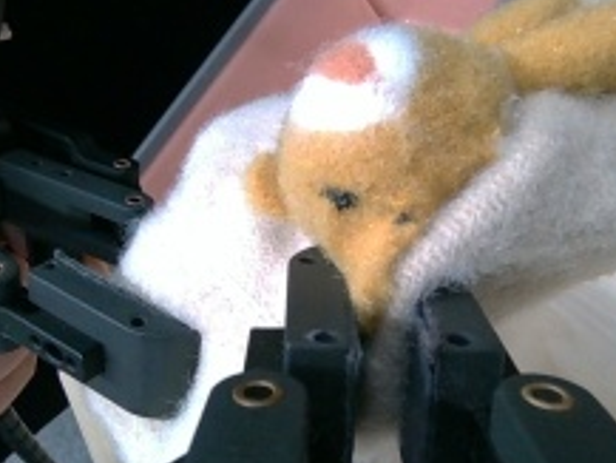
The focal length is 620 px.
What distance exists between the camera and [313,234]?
4.30 inches

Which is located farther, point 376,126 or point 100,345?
point 100,345

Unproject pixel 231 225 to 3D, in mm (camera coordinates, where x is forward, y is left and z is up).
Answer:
(121, 15, 1)

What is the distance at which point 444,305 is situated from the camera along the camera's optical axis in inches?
3.35

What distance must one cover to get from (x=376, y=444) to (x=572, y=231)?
0.044m

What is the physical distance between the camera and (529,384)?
0.069 meters

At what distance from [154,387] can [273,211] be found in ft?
0.142

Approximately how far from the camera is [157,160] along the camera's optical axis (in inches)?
16.24

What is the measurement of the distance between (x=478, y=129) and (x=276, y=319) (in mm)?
48

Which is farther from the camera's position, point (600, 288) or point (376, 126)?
point (600, 288)

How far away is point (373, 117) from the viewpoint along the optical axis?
9.4 centimetres

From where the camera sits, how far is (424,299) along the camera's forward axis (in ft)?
0.289

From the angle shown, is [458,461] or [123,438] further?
[123,438]

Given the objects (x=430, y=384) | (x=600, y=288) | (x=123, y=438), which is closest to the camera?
(x=430, y=384)

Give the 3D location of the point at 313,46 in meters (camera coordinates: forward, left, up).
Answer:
(0.439, -0.004, 0.130)

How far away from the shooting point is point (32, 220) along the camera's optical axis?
180mm

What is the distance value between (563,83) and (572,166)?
0.050ft

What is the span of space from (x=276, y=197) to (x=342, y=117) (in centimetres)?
2.5

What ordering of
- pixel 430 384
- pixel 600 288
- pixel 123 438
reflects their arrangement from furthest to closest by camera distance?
pixel 600 288
pixel 123 438
pixel 430 384

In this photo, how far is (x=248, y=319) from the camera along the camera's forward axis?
0.375 feet

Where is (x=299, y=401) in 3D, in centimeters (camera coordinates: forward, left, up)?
(6.5, 0.1, -1.8)

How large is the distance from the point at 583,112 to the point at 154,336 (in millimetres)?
87

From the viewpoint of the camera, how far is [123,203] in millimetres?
167
